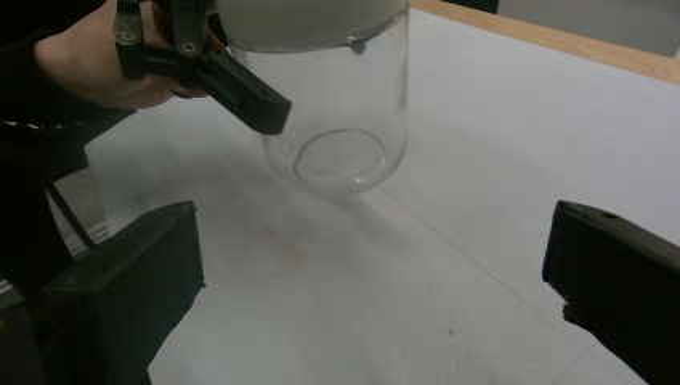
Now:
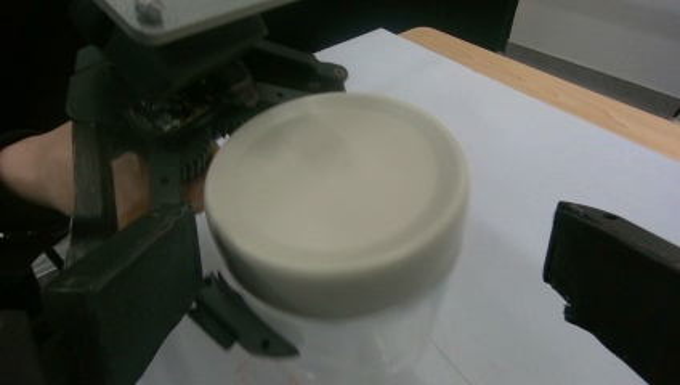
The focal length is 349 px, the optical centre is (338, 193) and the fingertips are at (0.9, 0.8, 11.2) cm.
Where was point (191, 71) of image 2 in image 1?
out of view
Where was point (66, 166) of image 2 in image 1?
[98, 35]
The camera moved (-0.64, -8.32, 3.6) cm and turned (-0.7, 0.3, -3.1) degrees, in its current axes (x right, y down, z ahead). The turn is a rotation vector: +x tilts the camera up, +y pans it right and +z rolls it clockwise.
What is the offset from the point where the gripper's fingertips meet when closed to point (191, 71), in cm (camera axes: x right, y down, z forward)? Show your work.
In image 1: out of view, so can't triangulate
Estimated depth ≈ 13.8 cm
Right of the camera = (x − centre x) × depth ÷ focal length = (191 − 338) × 13.8 ÷ 349 = -5.8 cm
Down from the camera = (y − centre y) × depth ÷ focal length = (71 − 193) × 13.8 ÷ 349 = -4.8 cm
Offset = (right, down, depth) − fingertips = (-5.8, -4.8, 13.8) − (0.9, 0.8, 11.2) = (-6.7, -5.6, 2.6) cm
Between the fingers? no
